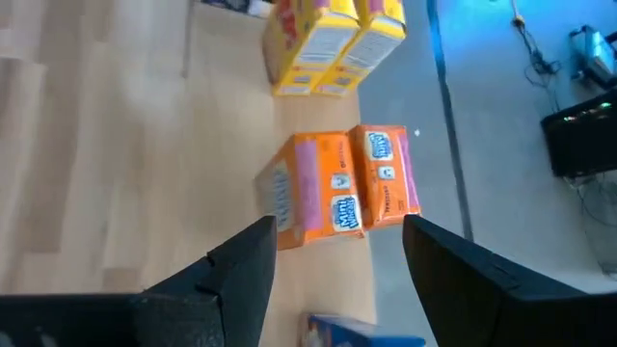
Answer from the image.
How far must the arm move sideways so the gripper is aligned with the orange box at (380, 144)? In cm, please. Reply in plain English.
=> The left/right displacement of the orange box at (380, 144) relative to the tool tip is 3.6 centimetres to the right.
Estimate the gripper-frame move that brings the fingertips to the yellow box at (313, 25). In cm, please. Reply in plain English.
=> In the end effector's own frame, reaching the yellow box at (313, 25) takes a move of 1.1 centimetres to the left, 7.8 centimetres up and 16.5 centimetres forward.
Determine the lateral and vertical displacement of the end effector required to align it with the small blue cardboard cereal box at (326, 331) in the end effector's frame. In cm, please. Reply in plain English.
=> Pointing the fingers straight at the small blue cardboard cereal box at (326, 331) calls for a shift of 0.1 centimetres to the left and 14.1 centimetres down.
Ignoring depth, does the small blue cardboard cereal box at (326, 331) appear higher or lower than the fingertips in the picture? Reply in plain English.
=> In the picture, the small blue cardboard cereal box at (326, 331) appears lower than the fingertips.
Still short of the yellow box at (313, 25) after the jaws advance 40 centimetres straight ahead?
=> nope
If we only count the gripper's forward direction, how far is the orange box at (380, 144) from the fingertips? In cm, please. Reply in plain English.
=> The forward distance from the fingertips along the gripper's axis to the orange box at (380, 144) is 11.9 centimetres.
